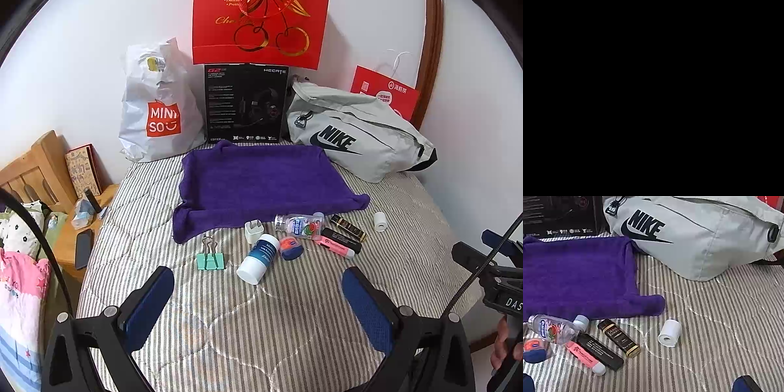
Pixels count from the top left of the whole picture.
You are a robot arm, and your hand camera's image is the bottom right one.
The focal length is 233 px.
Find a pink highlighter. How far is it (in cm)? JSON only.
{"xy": [584, 355], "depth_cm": 32.6}
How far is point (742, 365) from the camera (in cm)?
32.0
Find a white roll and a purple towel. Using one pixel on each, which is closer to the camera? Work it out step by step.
White roll: pixel (670, 333), depth ≈ 33.4 cm
Purple towel: pixel (561, 283), depth ≈ 44.7 cm
Comparison: 33.4 < 44.7
Answer: white roll
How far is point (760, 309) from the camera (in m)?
0.400
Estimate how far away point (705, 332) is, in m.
0.366
